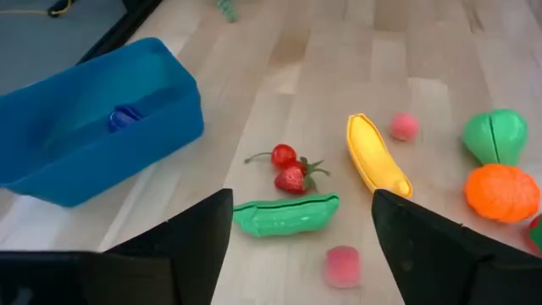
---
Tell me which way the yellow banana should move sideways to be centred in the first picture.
left
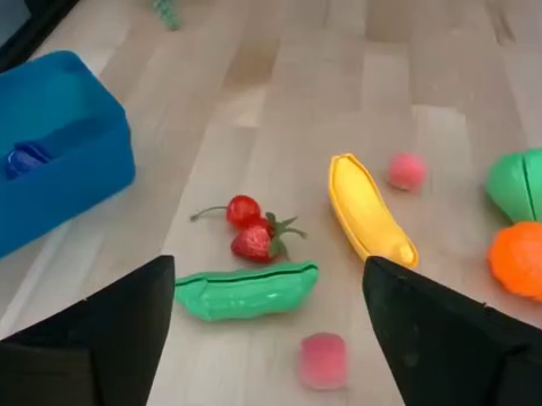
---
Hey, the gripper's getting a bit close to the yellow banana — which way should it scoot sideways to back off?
left
